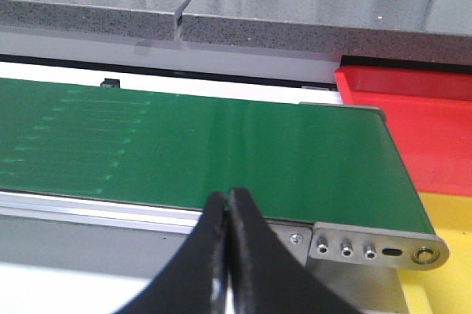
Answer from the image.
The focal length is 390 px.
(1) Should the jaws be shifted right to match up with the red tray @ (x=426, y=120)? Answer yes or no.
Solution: yes
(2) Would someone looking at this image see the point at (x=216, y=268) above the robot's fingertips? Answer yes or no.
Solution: No.
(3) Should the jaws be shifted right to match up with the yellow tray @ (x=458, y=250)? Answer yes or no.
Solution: yes
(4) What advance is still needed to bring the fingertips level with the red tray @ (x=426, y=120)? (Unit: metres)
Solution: Roughly 0.356 m.
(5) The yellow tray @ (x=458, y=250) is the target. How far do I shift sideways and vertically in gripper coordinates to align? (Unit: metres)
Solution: Shift 0.181 m right and 0.140 m down.
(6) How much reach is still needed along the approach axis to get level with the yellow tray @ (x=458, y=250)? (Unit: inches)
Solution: About 6.2 in along the axis.
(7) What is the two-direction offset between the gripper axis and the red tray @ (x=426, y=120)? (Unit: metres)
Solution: Move 0.242 m right and 0.106 m down.
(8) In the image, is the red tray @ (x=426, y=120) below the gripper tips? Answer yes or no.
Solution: No.
